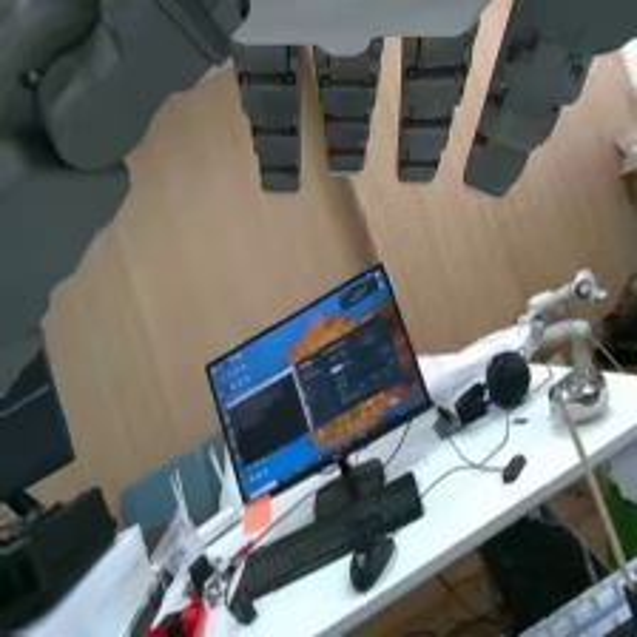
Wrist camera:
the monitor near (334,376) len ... 21.0 inches.
